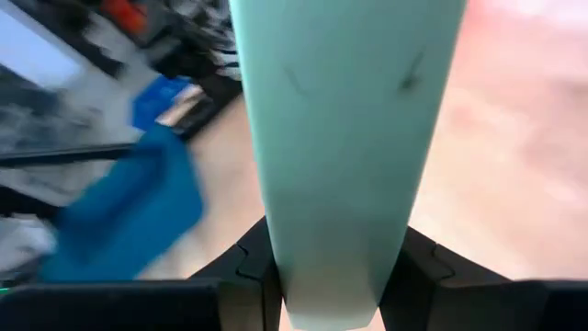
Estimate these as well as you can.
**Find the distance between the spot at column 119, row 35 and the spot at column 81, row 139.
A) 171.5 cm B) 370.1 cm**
A) 171.5 cm

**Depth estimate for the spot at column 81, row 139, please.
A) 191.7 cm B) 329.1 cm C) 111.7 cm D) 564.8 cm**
B) 329.1 cm

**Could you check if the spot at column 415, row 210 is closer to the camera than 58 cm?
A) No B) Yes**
B) Yes

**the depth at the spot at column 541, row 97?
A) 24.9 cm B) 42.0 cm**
A) 24.9 cm

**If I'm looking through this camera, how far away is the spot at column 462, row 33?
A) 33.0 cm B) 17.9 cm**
A) 33.0 cm

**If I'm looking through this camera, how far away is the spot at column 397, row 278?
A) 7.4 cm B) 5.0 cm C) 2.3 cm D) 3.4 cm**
A) 7.4 cm

